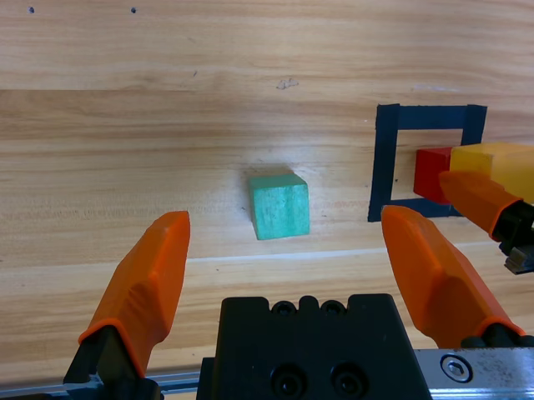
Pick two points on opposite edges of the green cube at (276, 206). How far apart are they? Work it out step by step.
Physical size ≈ 4.3 cm
Edges: (252, 209), (309, 202)
Apparent size = sqrt((309 - 252)^2 + (209 - 202)^2) = 57 px
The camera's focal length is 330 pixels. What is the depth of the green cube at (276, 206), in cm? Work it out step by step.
Distance from the camera = focal length * physical size / apparent size = 330 * 4.3 / 57 = 24.9 cm
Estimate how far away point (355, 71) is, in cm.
26.3
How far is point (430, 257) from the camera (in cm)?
10.0
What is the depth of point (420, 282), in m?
0.104
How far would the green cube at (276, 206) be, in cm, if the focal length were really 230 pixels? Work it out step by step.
Distance from the camera = focal length * physical size / apparent size = 230 * 4.3 / 57 = 17.4 cm
